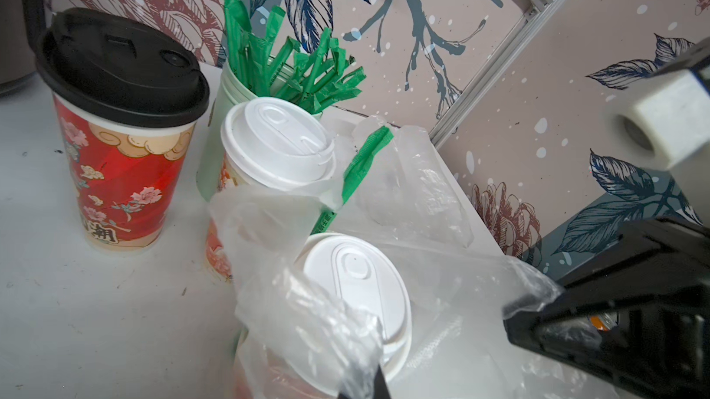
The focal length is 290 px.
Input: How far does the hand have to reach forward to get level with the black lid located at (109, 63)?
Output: Approx. 11.7 cm.
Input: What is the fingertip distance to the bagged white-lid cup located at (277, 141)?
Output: Approx. 15.6 cm.
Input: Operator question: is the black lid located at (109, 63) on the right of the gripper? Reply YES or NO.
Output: NO.
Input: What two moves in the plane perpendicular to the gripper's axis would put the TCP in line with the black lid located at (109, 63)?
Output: 14.0 cm to the left, 8.1 cm up.
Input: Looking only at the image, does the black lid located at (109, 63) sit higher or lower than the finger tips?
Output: Higher.
